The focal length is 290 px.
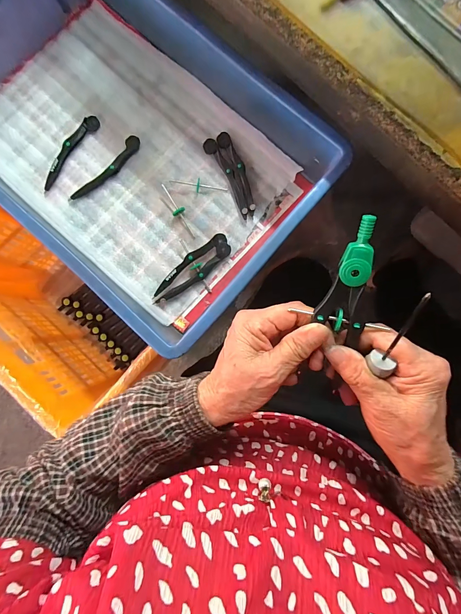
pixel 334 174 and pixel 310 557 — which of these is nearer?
pixel 310 557

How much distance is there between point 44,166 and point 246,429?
0.410 m

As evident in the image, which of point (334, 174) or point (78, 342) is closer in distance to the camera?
point (334, 174)

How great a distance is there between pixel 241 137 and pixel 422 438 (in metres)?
0.375

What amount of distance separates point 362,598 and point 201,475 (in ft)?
0.392

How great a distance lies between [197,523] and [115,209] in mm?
347

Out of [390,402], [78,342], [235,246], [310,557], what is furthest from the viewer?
[78,342]

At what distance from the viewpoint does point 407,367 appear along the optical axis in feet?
0.671

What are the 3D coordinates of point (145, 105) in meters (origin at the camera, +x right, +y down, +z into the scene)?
(-0.112, -0.265, 0.384)

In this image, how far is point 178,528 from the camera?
0.180 metres

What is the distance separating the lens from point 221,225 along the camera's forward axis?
0.371 m

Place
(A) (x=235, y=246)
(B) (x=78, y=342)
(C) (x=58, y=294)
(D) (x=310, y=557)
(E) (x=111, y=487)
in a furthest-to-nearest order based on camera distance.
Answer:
(C) (x=58, y=294) > (B) (x=78, y=342) > (A) (x=235, y=246) > (E) (x=111, y=487) > (D) (x=310, y=557)

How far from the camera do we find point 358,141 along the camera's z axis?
0.292 metres

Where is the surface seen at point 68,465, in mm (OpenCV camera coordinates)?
(-134, 131, 242)

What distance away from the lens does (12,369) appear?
1.249 ft

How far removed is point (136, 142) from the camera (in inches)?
14.77

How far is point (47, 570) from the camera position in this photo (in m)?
0.187

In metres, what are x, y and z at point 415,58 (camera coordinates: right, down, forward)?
(0.152, -0.204, 0.240)

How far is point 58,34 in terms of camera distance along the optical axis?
15.51 inches

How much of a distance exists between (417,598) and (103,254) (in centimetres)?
40.7

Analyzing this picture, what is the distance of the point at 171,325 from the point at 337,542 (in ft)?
0.844

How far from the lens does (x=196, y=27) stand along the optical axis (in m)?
0.315
